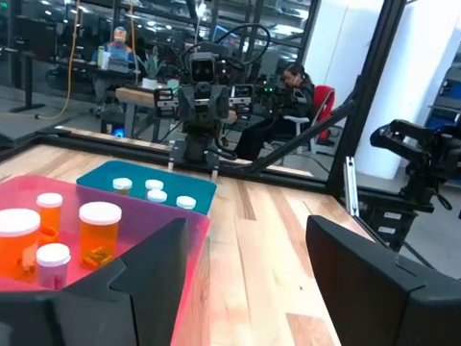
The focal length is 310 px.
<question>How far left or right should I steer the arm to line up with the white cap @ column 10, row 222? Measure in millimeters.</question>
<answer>left 210</answer>
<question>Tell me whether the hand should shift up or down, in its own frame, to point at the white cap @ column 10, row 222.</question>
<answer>down</answer>
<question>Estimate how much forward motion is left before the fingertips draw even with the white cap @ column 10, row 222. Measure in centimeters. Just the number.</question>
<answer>16.6</answer>
